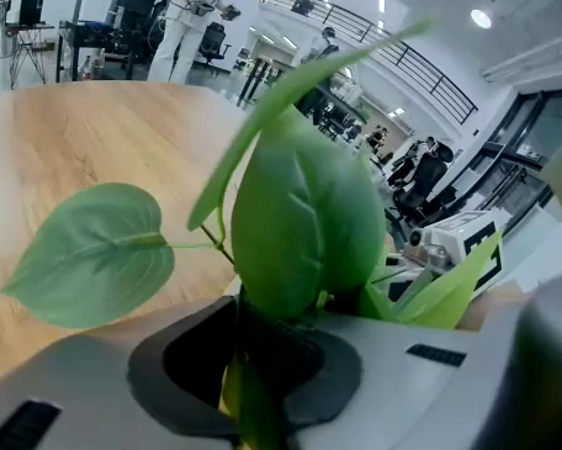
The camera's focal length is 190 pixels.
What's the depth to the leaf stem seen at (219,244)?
About 9.0 inches.
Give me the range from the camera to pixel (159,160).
About 10.1 inches.
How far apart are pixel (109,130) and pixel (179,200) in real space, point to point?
About 8.4 inches.
